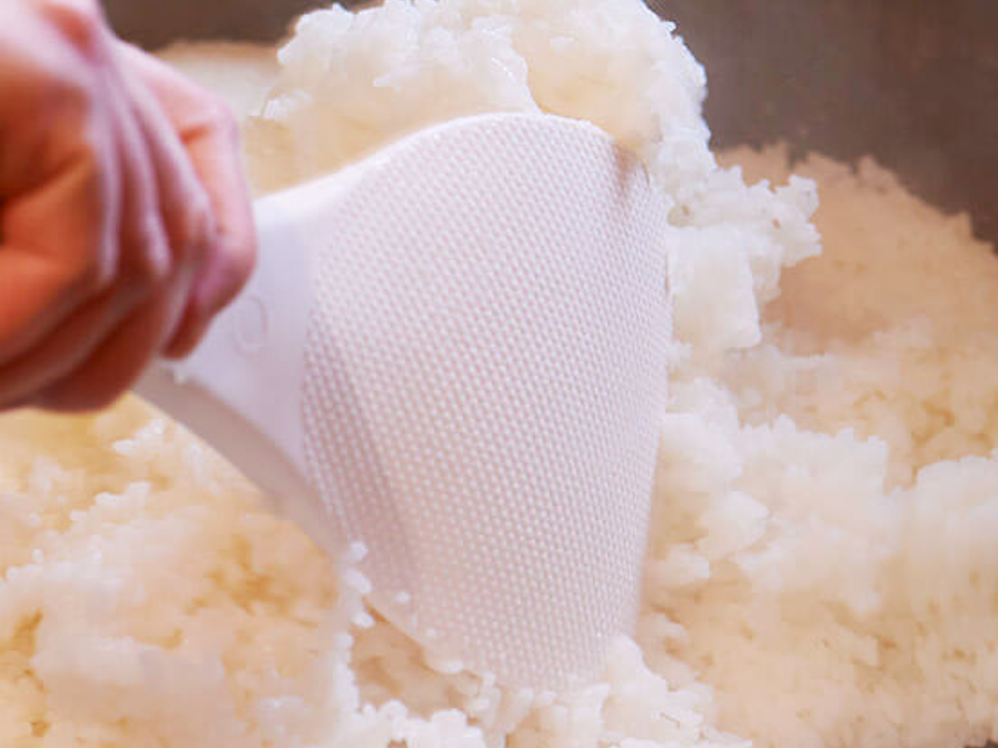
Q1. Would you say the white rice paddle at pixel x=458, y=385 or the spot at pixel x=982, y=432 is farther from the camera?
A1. spot at pixel x=982, y=432

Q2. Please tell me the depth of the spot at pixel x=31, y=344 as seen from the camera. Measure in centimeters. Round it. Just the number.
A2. 33

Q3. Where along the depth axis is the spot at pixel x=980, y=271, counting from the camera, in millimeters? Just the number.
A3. 547

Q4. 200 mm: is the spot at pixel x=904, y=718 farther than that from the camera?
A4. yep

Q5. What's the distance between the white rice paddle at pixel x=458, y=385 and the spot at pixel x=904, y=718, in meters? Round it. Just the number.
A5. 0.11

